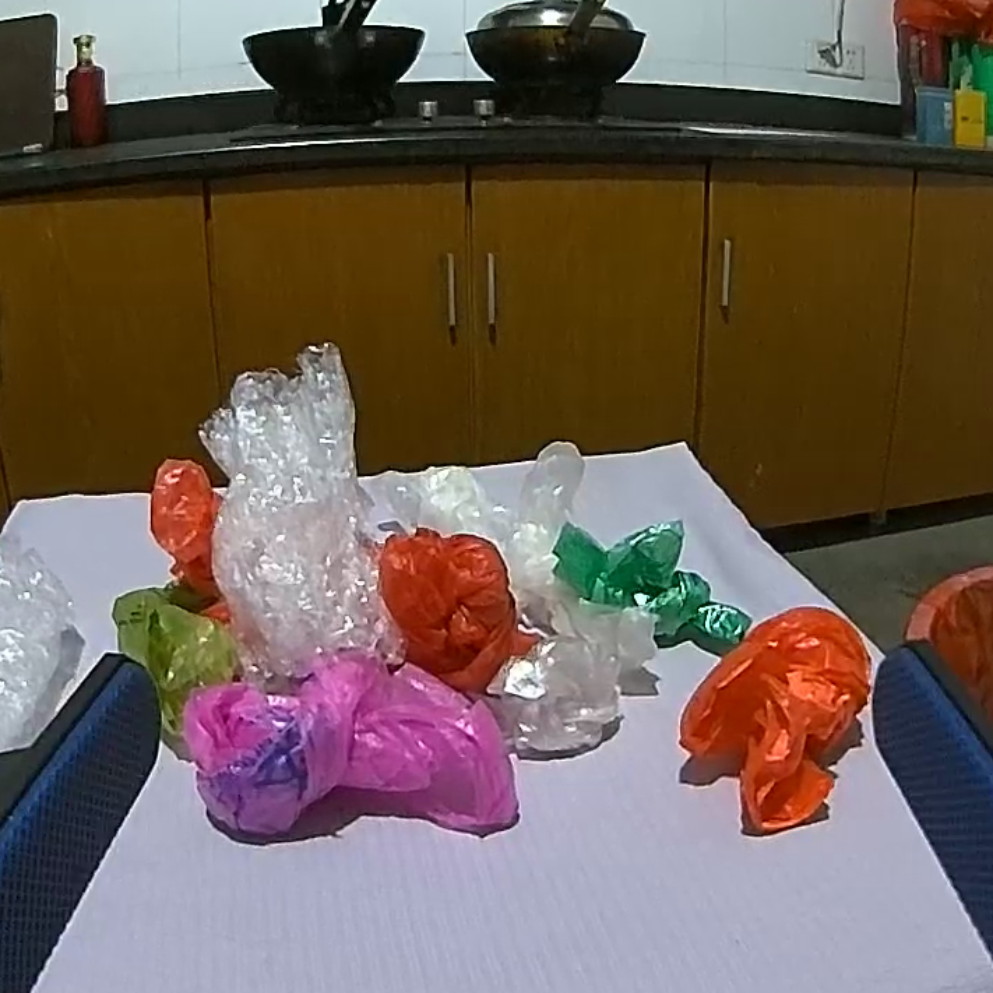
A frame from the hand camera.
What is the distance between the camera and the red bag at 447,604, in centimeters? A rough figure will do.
It's 38 centimeters away.

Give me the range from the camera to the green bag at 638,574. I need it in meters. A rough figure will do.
Its depth is about 0.46 meters.

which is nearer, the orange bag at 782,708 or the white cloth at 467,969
The closer one is the white cloth.

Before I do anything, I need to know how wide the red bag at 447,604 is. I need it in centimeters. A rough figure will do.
About 6 centimeters.

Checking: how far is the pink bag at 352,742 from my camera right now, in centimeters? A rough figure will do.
Its depth is about 33 centimeters.

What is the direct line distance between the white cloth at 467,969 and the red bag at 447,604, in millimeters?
164 millimeters or so.

